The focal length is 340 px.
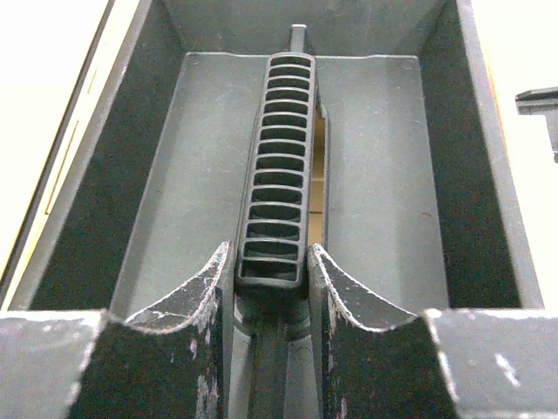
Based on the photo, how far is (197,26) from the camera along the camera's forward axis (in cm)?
24.9

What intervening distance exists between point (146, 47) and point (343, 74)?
0.453 feet

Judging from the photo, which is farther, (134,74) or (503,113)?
(134,74)

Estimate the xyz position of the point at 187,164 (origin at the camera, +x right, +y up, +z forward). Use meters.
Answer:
(-0.060, 0.031, 0.226)

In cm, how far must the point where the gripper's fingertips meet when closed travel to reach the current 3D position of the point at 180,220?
8.3

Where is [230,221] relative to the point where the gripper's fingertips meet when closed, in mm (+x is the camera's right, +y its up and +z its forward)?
(-26, 11, 56)

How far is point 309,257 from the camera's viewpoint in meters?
0.131

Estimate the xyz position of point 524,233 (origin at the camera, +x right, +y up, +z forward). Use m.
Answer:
(0.104, -0.010, 0.143)

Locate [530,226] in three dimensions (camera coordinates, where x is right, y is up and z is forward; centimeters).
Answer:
(10.7, -0.7, 14.4)

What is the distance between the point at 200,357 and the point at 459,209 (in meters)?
0.162

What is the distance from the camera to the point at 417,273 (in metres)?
0.189

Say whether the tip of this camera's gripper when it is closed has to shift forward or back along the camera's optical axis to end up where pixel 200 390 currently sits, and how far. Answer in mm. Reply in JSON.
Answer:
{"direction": "back", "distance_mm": 78}

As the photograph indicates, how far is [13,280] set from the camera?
15.4cm

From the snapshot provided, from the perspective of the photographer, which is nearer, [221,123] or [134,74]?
[134,74]

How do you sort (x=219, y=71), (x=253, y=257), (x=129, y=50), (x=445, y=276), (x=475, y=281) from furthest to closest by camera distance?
1. (x=219, y=71)
2. (x=129, y=50)
3. (x=445, y=276)
4. (x=475, y=281)
5. (x=253, y=257)

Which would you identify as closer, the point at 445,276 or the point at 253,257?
the point at 253,257

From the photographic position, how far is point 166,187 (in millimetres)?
220

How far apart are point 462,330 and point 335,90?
23.5cm

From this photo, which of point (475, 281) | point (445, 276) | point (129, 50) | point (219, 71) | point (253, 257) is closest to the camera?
point (253, 257)

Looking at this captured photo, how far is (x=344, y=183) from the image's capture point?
214mm

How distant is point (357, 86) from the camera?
0.805ft

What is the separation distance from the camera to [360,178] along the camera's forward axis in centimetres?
21.5

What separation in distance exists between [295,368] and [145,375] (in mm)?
130

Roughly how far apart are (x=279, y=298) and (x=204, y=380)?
0.061 metres

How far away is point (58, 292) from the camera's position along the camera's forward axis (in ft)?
0.533

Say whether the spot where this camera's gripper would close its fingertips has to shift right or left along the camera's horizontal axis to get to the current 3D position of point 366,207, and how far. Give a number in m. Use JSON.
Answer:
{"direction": "right", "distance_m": 0.056}

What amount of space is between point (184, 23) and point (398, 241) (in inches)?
8.43
